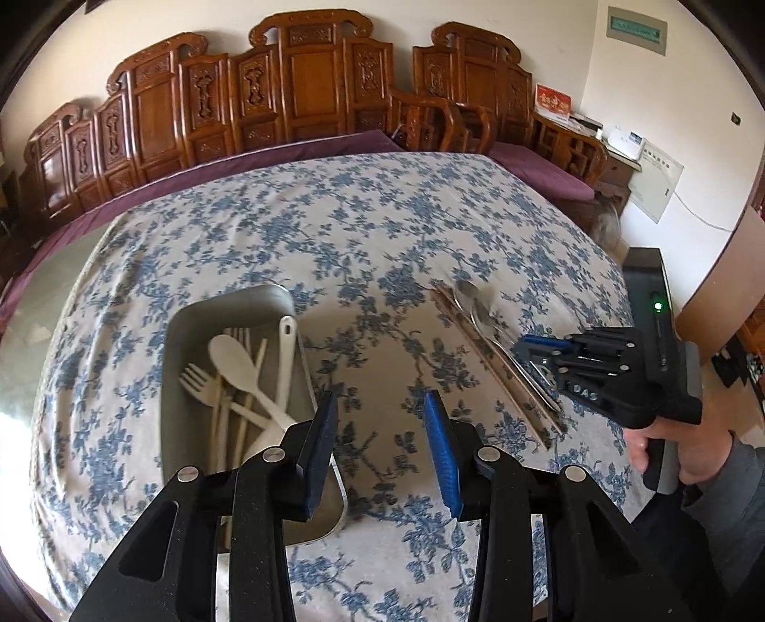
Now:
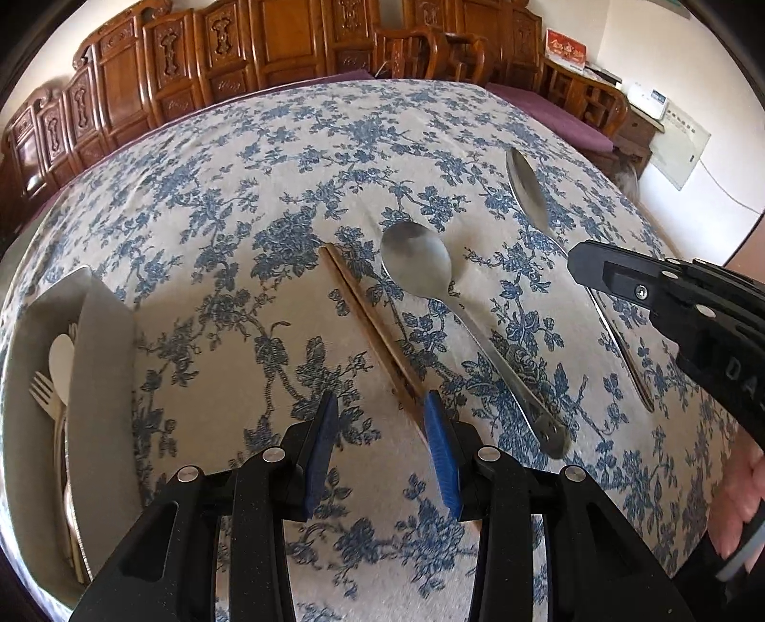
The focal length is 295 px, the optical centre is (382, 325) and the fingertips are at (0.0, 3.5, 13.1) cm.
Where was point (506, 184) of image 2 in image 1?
[517, 249]
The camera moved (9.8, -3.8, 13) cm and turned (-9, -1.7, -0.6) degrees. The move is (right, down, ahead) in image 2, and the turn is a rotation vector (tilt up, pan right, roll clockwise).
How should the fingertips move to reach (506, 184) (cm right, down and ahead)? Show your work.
In image 1: (517, 249)
Lens distortion: too large to triangulate
Depth by eye ≈ 23.9 cm
Right of the camera ≈ 11.8 cm
Down from the camera ≈ -13.4 cm
Offset = (right, down, depth) − fingertips = (11.8, -13.4, 23.9) − (0.0, 3.5, 13.1) = (11.8, -16.9, 10.8) cm
Between the fingers? no
